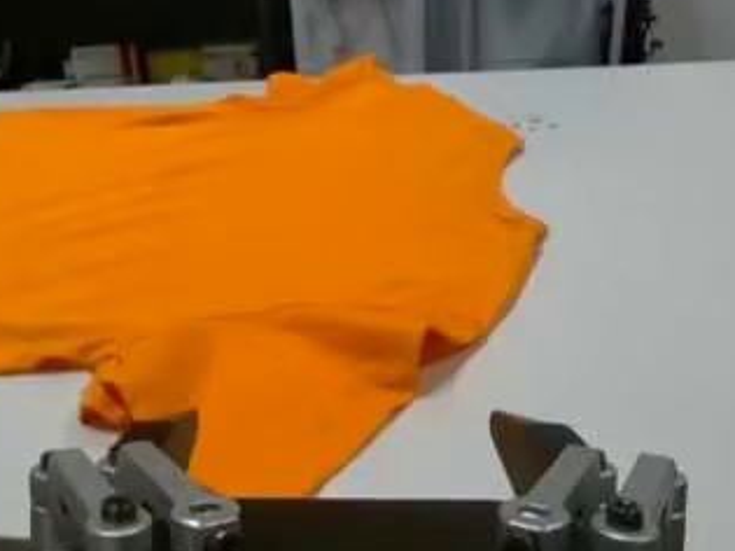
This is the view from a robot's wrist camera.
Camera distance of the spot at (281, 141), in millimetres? 624 millimetres
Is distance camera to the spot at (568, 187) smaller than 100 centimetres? yes
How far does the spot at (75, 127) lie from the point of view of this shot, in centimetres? 68 centimetres
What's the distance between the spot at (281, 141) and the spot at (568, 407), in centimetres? 37 centimetres
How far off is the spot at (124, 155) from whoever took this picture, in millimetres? 614 millimetres
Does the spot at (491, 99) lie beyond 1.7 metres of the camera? no
